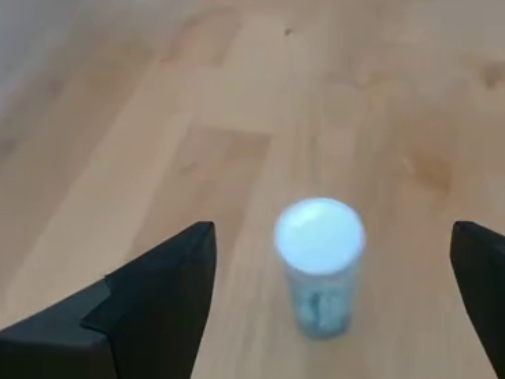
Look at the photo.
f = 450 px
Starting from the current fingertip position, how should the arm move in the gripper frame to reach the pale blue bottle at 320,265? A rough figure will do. To get to the pale blue bottle at 320,265: 2 millimeters left, 13 millimeters down and 12 millimeters forward.
